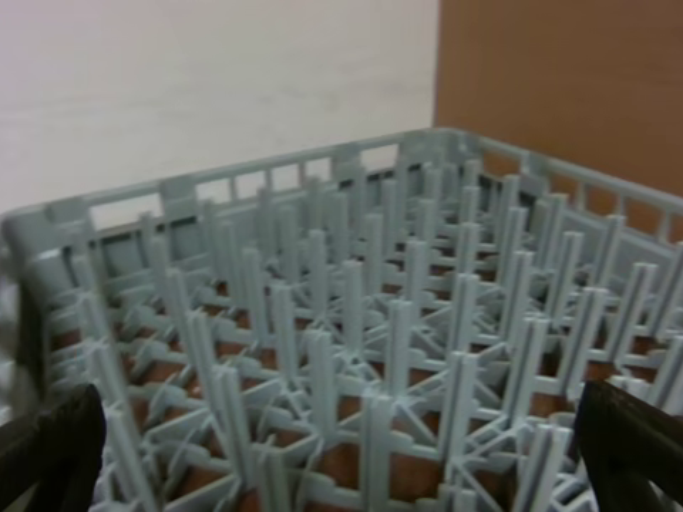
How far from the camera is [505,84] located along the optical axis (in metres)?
0.572

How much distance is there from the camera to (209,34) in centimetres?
53.3

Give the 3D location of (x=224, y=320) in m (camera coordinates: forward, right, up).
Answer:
(0.376, -0.096, -0.053)

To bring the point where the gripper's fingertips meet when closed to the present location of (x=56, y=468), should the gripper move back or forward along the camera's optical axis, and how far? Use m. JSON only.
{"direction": "back", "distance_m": 0.019}

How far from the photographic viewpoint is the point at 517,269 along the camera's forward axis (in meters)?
0.330

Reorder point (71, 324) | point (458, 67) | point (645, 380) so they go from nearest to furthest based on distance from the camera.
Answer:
point (645, 380)
point (71, 324)
point (458, 67)

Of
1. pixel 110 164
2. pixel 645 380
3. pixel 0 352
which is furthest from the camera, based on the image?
pixel 110 164

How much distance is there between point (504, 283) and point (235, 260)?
0.793 ft

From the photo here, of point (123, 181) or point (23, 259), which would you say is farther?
point (123, 181)

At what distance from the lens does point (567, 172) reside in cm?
43.2

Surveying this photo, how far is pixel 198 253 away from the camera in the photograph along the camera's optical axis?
465mm

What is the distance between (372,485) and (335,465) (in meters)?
0.044

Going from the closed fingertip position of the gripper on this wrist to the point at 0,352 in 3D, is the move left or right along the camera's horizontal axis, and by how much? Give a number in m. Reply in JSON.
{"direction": "left", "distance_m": 0.191}

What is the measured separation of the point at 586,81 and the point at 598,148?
7.0 centimetres

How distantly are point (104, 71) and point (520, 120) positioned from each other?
0.482 m

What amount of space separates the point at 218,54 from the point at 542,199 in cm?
40.2

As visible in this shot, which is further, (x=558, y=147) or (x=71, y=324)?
(x=558, y=147)

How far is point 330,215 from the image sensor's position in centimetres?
48.5

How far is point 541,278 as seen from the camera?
0.420m

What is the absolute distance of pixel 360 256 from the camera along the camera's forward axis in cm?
47.7

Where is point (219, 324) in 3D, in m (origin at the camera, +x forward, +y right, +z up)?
(0.376, -0.099, -0.056)

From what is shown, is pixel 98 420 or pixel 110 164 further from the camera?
pixel 110 164

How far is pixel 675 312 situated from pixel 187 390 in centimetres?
38.1

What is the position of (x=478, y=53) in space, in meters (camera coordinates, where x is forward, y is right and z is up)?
(0.606, 0.181, 0.268)

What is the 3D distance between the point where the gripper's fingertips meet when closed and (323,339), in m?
0.152

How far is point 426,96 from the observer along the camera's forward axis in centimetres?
71.1

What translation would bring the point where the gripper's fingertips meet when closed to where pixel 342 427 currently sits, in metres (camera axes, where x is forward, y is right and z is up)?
(0.192, 0.000, -0.072)
